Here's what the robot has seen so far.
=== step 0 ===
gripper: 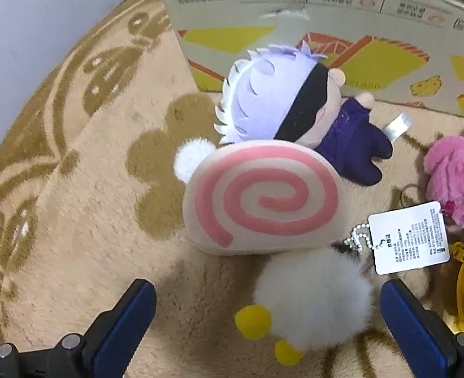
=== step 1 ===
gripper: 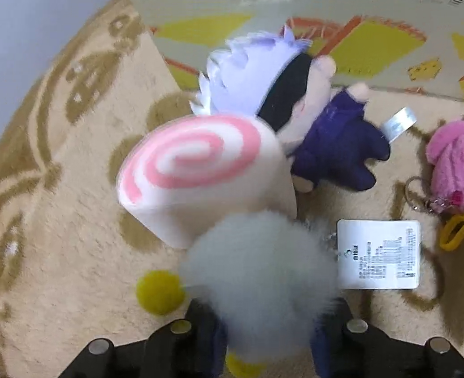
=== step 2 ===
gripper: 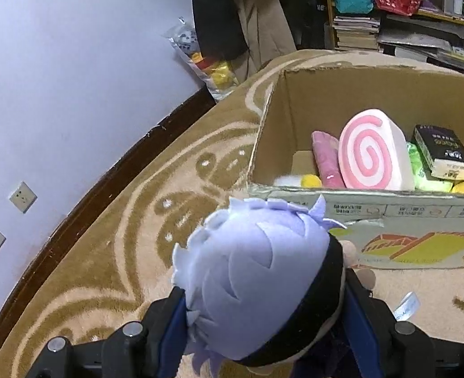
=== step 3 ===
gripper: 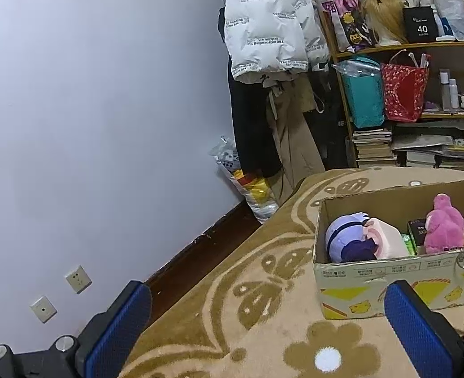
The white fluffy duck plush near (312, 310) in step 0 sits 11.4 cm from the camera.
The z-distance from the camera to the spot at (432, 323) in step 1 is 11.8 cm.
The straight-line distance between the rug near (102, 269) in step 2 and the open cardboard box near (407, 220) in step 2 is 31.5 cm.
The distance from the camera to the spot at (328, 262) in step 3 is 36.5 cm.
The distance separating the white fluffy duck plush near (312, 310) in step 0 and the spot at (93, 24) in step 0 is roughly 127.8 cm.
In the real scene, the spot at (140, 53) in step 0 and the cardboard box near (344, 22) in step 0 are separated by 21.9 cm, point to point.
